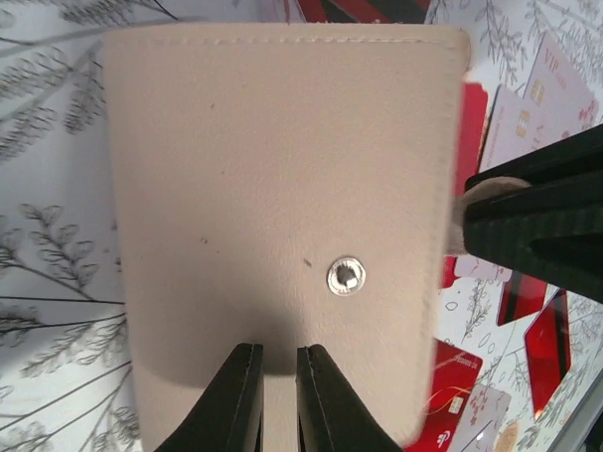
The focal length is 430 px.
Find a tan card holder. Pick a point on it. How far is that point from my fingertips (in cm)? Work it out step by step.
Where the fingertips would meet: pixel (282, 367), depth ≈ 9.5 cm
Tan card holder: pixel (282, 123), depth ≈ 8.5 cm
Ahead = object depth - fingertip depth = 8.5 - 9.5 = -1.0 cm
Right of the fingertips ≈ 0.0 cm
Down from the fingertips ≈ -5.2 cm
Distance = sqrt(ahead^2 + right^2 + down^2) = sqrt((-1.0)^2 + 0.0^2 + (-5.2)^2) = 5.3 cm
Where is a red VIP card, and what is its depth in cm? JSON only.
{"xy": [457, 365], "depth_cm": 21.0}
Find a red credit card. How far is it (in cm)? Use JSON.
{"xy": [469, 144], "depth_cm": 17.9}
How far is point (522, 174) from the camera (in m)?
0.106
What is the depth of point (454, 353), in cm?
20.7
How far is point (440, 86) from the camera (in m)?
0.089
